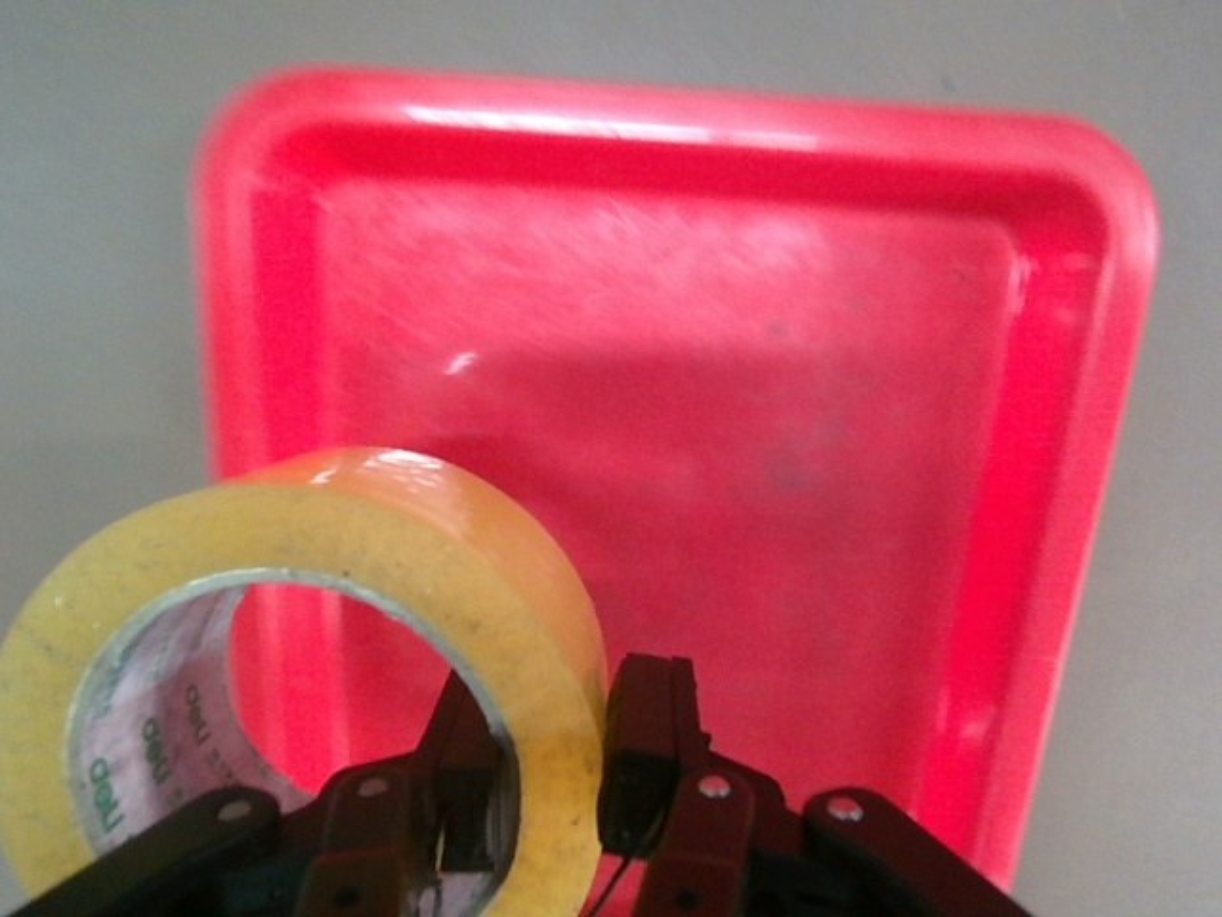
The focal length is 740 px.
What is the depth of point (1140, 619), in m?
0.260
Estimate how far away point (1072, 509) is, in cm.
22.1
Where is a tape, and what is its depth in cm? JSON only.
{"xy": [121, 726], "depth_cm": 13.7}
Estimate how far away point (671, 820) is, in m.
0.097
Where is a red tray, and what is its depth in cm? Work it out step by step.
Location: (791, 354)
Edges: (205, 309), (1094, 516)
Size in pixels = sqrt((1094 - 205)^2 + (516 - 309)^2) = 913 px
Real size: about 26.8 cm
Depth = focal length * real size / size in pixels = 740 * 26.8 / 913 = 21.7 cm
